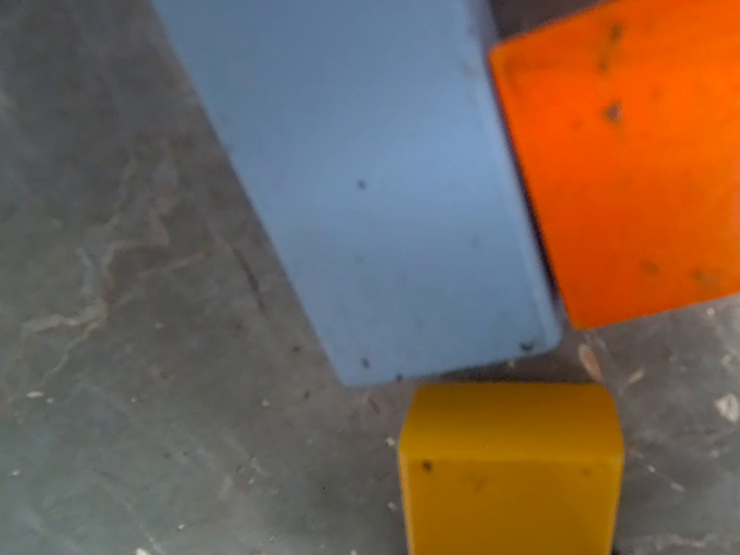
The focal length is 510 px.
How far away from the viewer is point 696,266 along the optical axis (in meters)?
0.045

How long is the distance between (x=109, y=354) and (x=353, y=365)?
0.055 metres

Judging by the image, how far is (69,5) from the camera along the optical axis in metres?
0.076

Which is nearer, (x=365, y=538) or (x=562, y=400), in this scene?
(x=562, y=400)

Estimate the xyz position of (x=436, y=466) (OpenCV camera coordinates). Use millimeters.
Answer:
(9, 22, 63)

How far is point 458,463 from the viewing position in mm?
62

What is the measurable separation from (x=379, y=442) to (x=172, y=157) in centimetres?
5.1

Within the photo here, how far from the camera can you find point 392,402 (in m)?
0.085

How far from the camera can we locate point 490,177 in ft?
0.160

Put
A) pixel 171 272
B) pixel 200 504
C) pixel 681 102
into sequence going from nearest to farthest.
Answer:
pixel 681 102 → pixel 171 272 → pixel 200 504

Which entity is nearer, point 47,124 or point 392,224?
point 392,224

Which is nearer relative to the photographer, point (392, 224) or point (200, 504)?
point (392, 224)

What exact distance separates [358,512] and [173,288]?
0.162 feet

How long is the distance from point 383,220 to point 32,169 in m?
0.060

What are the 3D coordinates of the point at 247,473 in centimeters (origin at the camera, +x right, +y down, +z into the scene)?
(-2.2, 3.5, 10.4)

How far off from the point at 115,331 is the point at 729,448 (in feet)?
0.333

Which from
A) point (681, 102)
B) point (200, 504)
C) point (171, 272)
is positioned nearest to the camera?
point (681, 102)

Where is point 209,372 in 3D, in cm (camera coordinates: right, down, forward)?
(-2.5, 1.5, 9.5)

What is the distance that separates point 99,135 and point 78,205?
0.039ft

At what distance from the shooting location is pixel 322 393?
8.9 centimetres

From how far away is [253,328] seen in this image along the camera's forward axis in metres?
0.088

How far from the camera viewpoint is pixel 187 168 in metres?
0.080

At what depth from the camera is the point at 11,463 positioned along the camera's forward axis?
0.126 meters
